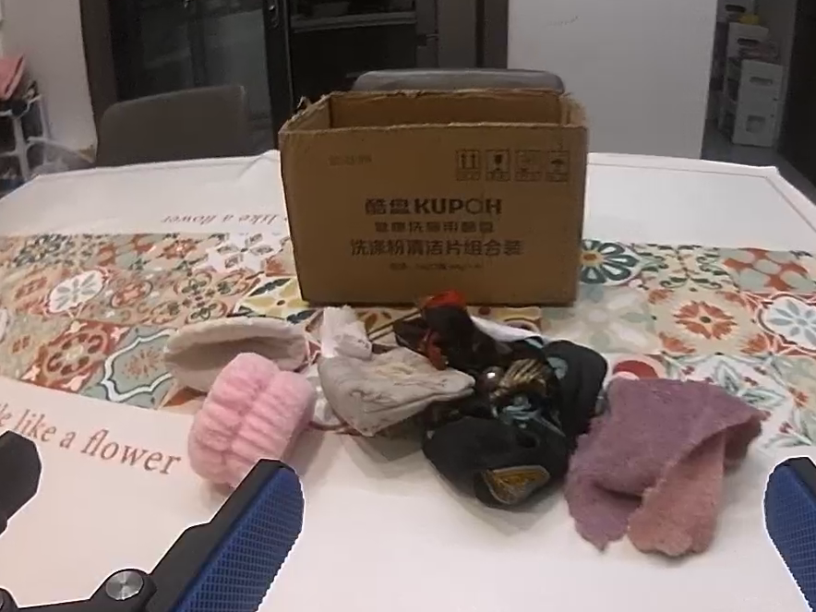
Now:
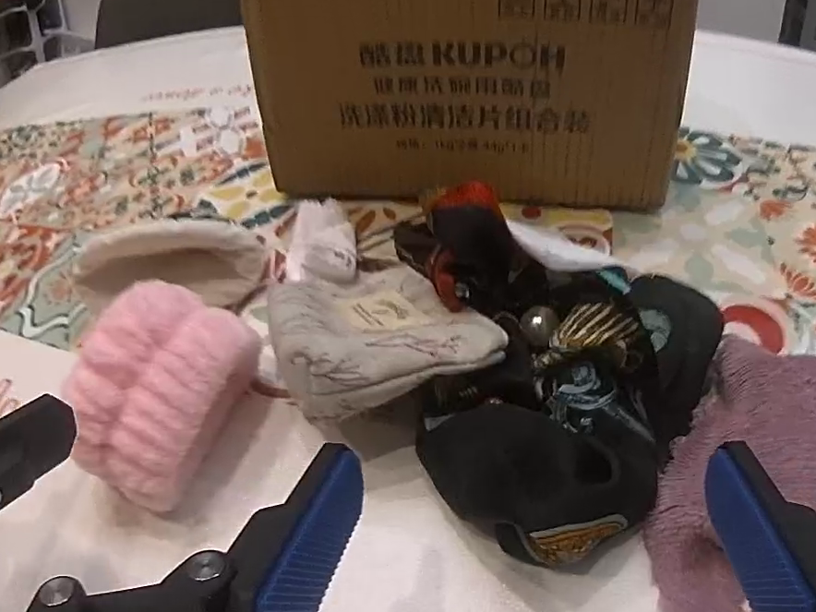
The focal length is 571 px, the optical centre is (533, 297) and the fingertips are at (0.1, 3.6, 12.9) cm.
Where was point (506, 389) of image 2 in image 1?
[475, 411]
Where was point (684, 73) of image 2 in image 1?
[582, 210]
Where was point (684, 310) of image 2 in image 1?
[579, 359]
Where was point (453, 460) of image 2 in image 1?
[446, 447]
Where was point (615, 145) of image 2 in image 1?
[537, 262]
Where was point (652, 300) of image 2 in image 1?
[556, 352]
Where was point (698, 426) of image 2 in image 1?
[593, 428]
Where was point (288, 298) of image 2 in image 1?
[335, 365]
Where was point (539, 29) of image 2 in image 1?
[484, 187]
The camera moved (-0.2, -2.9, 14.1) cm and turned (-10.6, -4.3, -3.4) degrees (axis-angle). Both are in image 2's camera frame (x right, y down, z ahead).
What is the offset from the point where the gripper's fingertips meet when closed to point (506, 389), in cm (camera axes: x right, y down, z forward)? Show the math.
Same point in image 1: (475, 411)
Lens distortion: small
With the camera's turn undone = (475, 411) rotated by (10.6, 4.3, 3.4) degrees = (515, 301)
Disparity in y = 301 - 389 = -88 px
Pixels from centre = 301 - 297 = 4 px
Depth = (focal length * move down - pixels from centre * move ahead) / disparity = (571 * (-2.9) - 4 * 14.1) / (-88) = (-1655.9 - 56.4) / (-88) = -1712.3 / (-88) = 19.5 cm
Right of the camera = (x - centre x) * depth / focal length = (506 - 533) * 19.5 / 571 = -0.9 cm
Down from the camera = (y - centre y) * depth / focal length = (389 - 297) * 19.5 / 571 = 3.1 cm
Offset = (right, down, depth) - fingertips = (-0.9, 3.1, 19.5) - (0.1, 3.6, 12.9) = (-1.0, -0.5, 6.6) cm
Between the fingers? no
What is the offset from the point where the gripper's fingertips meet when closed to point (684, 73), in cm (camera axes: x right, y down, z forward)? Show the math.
Same point in image 1: (582, 210)
Lens distortion: too large to triangulate
Depth ≈ 25.8 cm
Right of the camera ≈ 7.4 cm
Down from the camera ≈ -11.0 cm
Offset = (right, down, depth) - fingertips = (7.4, -11.0, 25.8) - (0.1, 3.6, 12.9) = (7.3, -14.6, 12.9) cm
Between the fingers? no
